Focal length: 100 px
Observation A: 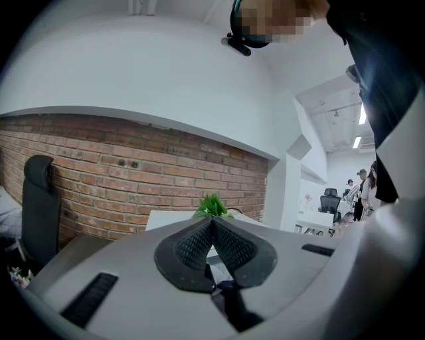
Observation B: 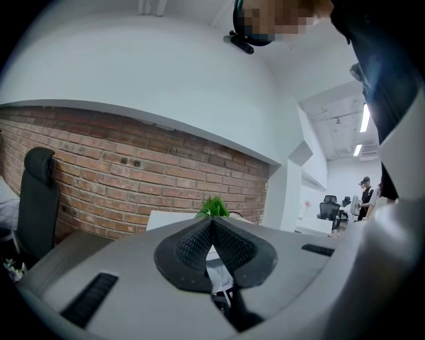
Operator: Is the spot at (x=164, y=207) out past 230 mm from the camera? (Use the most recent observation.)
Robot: Yes.
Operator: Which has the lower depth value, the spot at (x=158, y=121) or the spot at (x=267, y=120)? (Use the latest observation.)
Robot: spot at (x=158, y=121)
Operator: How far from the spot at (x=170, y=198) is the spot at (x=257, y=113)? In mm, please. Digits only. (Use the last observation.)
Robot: 849
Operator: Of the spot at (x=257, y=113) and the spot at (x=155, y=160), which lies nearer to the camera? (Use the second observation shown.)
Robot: spot at (x=155, y=160)
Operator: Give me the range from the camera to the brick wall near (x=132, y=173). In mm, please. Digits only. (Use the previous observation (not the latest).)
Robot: 424
